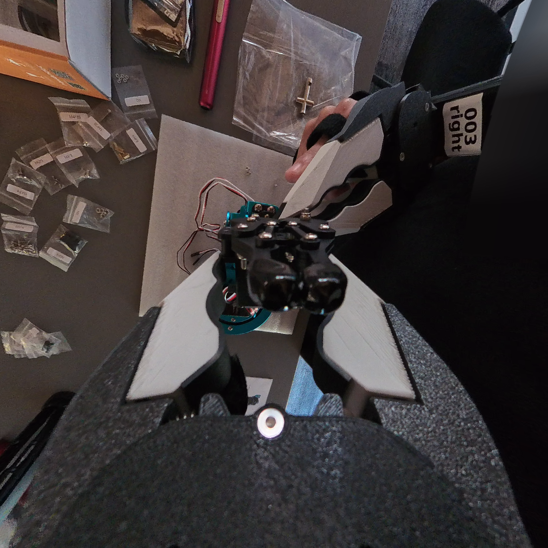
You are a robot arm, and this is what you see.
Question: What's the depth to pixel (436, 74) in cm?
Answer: About 96 centimeters

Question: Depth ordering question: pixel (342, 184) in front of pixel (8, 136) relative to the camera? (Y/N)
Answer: Y

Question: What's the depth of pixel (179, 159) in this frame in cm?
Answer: About 34 centimeters

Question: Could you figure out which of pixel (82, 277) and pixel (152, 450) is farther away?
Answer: Pixel (82, 277)

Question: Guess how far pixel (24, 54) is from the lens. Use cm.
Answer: About 22 centimeters

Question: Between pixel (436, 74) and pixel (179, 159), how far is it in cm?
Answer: About 122 centimeters

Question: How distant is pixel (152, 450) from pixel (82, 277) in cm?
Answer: About 42 centimeters

